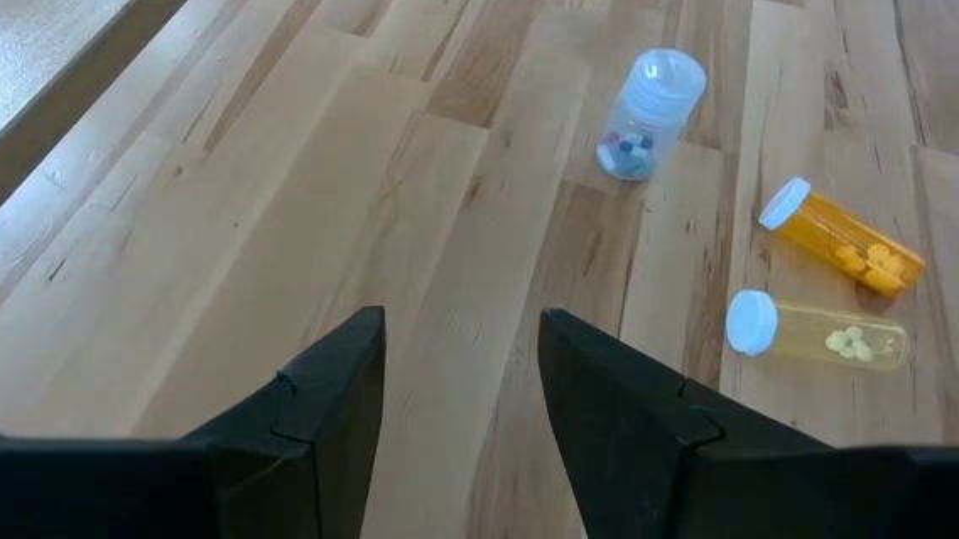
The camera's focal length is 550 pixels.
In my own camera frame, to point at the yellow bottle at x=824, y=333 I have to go down.
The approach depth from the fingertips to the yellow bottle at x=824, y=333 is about 4.5 in.
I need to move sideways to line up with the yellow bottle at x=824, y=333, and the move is 6.5 in to the right.
